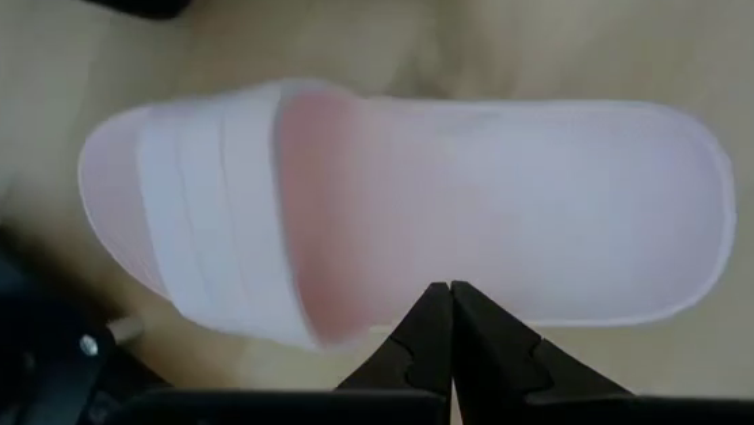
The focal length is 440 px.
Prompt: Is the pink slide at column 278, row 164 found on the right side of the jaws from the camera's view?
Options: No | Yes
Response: No

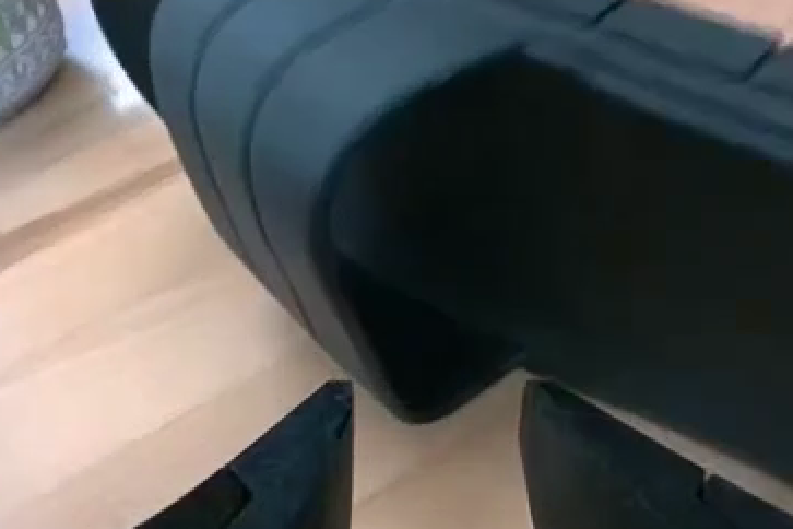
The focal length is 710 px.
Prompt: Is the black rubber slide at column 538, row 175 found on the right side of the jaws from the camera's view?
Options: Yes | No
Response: Yes

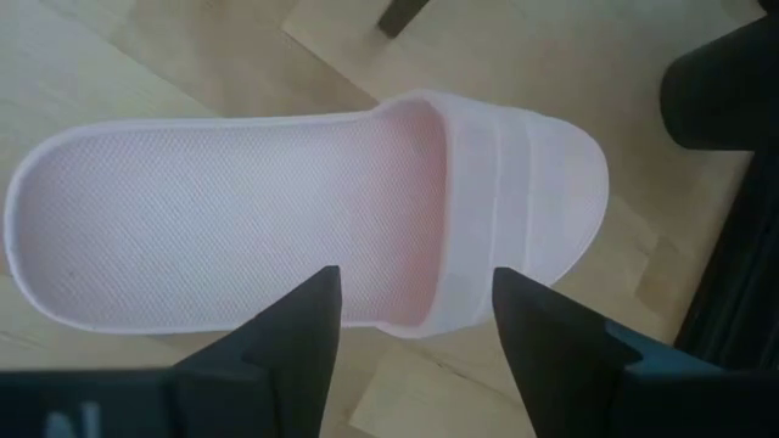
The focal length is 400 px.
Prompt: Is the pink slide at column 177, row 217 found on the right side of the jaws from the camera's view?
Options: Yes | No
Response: No

